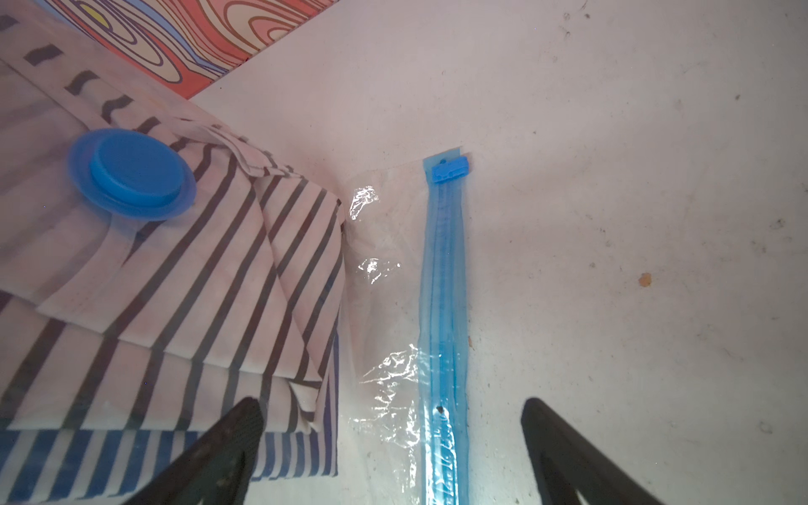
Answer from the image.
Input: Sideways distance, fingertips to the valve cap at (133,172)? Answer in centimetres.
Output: Estimate: 13.5 centimetres left.
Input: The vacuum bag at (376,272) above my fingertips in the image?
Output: Yes.
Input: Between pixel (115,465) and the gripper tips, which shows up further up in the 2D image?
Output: In the 2D image, the gripper tips appear further up.
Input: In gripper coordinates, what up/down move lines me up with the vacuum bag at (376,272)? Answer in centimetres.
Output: It's 4.0 centimetres down.
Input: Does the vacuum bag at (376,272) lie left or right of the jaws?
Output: The vacuum bag at (376,272)? left.
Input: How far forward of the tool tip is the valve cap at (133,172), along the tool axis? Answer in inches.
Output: The valve cap at (133,172) is 3.3 inches ahead.
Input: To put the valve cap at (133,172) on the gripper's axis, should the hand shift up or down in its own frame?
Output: Move up.
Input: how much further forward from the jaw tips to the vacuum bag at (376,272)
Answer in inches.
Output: 6.2 inches in the pointing direction.
